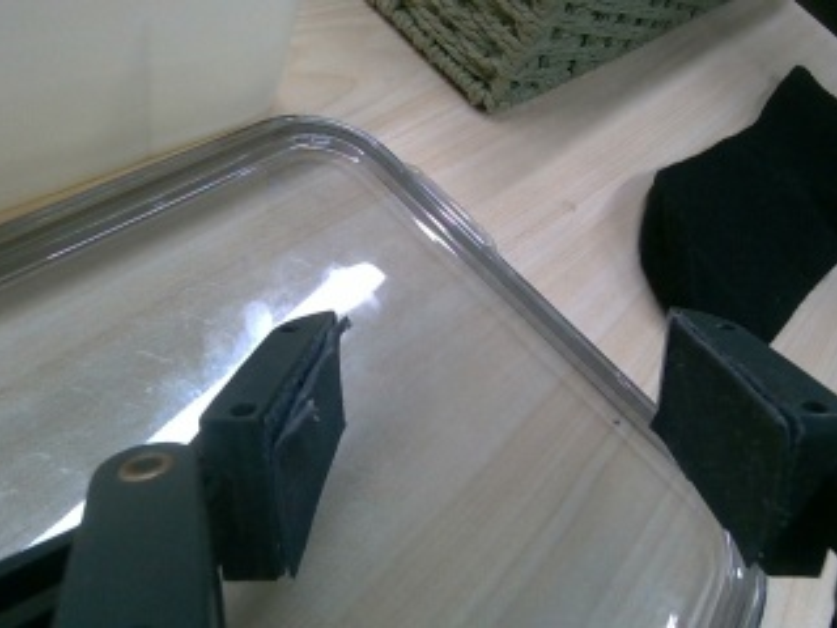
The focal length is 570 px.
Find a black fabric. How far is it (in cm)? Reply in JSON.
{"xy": [757, 218], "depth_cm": 25.6}
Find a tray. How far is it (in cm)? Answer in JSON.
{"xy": [513, 516], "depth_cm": 14.7}
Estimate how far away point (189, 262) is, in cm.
14.8
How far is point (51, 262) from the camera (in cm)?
13.5
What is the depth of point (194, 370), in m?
0.135
